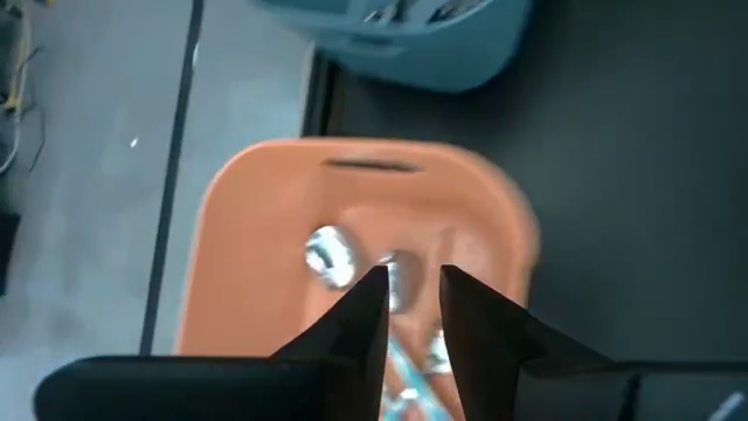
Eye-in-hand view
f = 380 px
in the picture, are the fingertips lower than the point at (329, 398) No.
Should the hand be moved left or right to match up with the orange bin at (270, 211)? Left for the orange bin at (270, 211).
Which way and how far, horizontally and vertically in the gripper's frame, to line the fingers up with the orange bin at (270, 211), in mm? The gripper should go 87 millimeters left and 35 millimeters down.
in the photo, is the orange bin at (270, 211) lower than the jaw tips No.
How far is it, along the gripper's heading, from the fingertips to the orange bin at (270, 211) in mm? 158 millimeters in the pointing direction.
